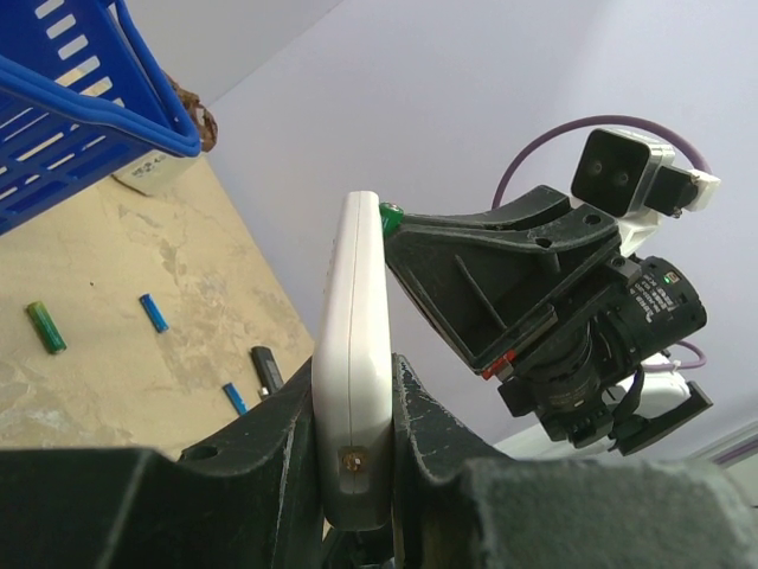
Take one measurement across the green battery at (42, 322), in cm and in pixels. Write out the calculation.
Real span ≈ 4.5 cm
Edges: (32, 302), (59, 352)
Apparent span = √((59 - 32)² + (352 - 302)²) = 57 px
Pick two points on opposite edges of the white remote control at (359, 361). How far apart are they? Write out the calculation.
Real span ≈ 1.6 cm
Edges: (313, 361), (391, 361)
Apparent span = 391 - 313 = 78 px
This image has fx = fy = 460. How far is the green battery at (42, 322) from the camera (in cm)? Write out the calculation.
Depth = focal length · real span / apparent span = 460 · 4.5 / 57 = 36.3 cm
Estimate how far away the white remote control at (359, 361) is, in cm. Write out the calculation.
Depth = focal length · real span / apparent span = 460 · 1.6 / 78 = 9.4 cm
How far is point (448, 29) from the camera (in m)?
0.830
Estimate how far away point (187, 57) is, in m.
0.770
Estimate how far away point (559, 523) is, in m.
0.030
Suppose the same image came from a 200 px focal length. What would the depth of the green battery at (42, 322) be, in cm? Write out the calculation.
Depth = focal length · real span / apparent span = 200 · 4.5 / 57 = 15.8 cm
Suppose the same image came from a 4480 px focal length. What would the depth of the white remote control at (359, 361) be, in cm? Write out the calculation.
Depth = focal length · real span / apparent span = 4480 · 1.6 / 78 = 91.9 cm
